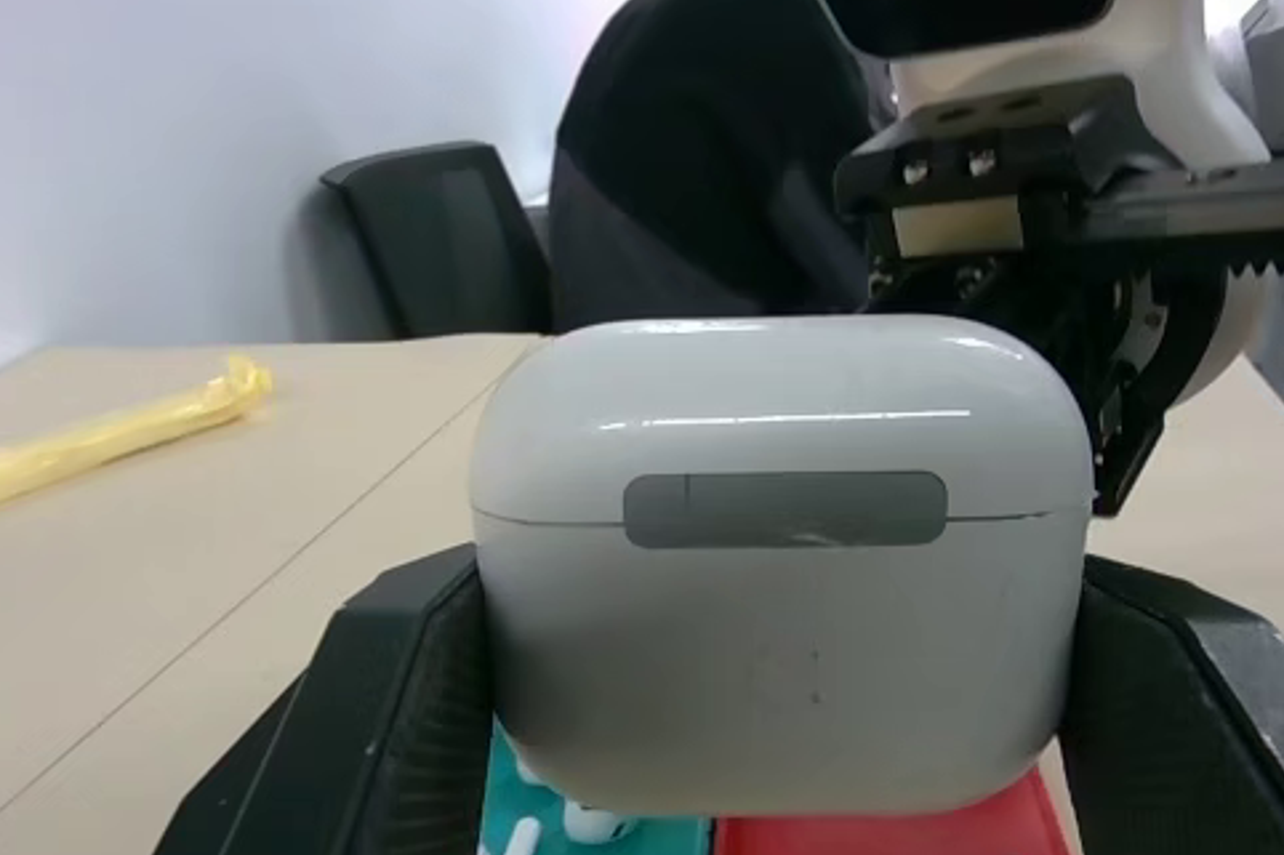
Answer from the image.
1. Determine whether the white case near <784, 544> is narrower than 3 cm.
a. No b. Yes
a.
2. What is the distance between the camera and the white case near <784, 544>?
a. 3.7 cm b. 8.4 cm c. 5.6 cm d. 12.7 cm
b.
